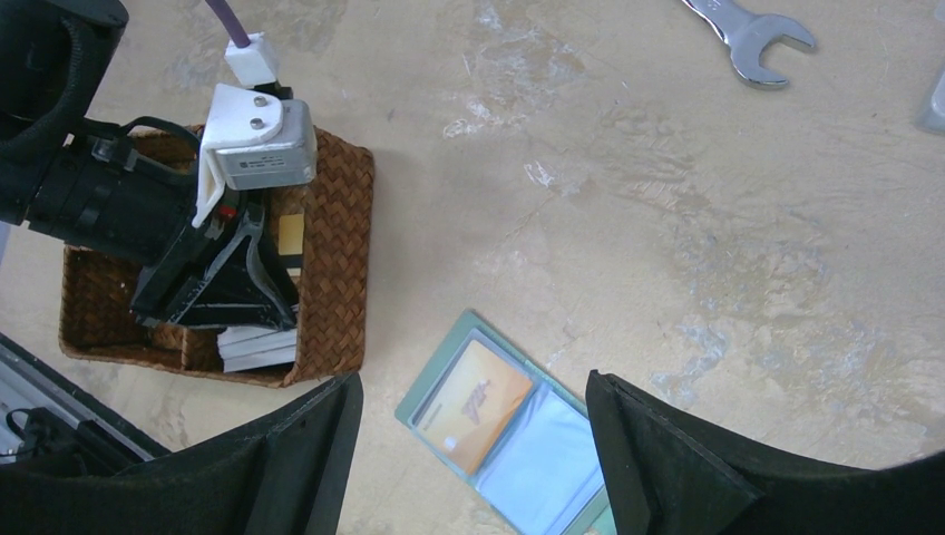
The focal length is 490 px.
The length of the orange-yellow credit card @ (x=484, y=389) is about 8.5 centimetres.
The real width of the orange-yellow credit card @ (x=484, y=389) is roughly 5.6 centimetres.
